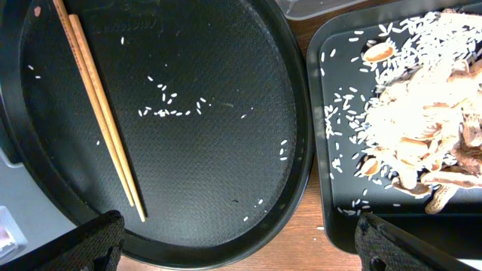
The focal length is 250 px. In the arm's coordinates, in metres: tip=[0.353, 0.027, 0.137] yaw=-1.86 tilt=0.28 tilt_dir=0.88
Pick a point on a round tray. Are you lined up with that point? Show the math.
Round tray: pixel (226, 189)
Going straight down, the gripper lands at: (279, 126)
Gap right in the picture ~ -0.053 m
Gap up in the picture ~ -0.075 m
Picture right, in the arm's axes = (cos(yaw), sin(yaw)) = (cos(-1.86), sin(-1.86)) = (-0.285, -0.958)
Picture up, in the arm's axes = (-sin(yaw), cos(yaw)) = (0.958, -0.285)
Move = gap right * picture right + gap up * picture up = -0.053 * (-0.285, -0.958) + (-0.075) * (0.958, -0.285) = (-0.057, 0.072) m
New position = tip + move = (0.353, 0.027) + (-0.057, 0.072) = (0.296, 0.099) m
Length of the move = sqrt((-0.057)**2 + 0.072**2) = 0.092 m
Lined up (within 0.02 m)? 0.092 >= 0.02, so no
